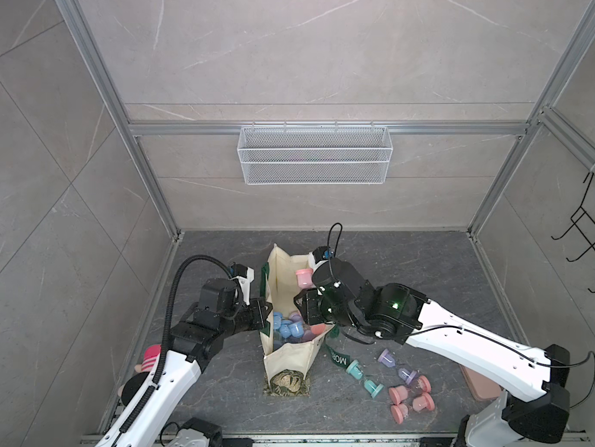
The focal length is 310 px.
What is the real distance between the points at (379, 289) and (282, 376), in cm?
44.1
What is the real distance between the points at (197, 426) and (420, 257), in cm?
88.6
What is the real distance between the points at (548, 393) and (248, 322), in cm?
51.1
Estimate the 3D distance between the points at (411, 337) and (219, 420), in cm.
59.7
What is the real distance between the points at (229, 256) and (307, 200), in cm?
35.0
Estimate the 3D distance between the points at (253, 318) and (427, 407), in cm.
51.2
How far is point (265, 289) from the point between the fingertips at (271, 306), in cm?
6.3
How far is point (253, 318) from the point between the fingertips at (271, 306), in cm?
10.4
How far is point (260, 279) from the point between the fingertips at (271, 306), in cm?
10.5
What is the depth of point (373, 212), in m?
1.230
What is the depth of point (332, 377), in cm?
87.6
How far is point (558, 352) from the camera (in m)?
0.434
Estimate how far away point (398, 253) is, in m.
1.168
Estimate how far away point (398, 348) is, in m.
0.912
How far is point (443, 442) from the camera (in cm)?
76.7
